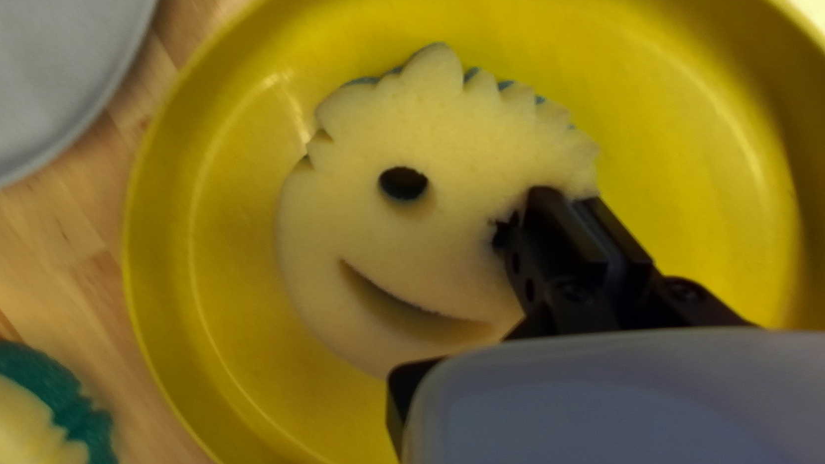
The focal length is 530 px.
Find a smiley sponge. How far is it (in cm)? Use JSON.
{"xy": [439, 138], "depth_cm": 15.0}
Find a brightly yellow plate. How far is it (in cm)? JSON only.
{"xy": [641, 32], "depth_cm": 16.0}
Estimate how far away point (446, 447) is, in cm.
6.7
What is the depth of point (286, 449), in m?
0.239
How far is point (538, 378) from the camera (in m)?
0.074
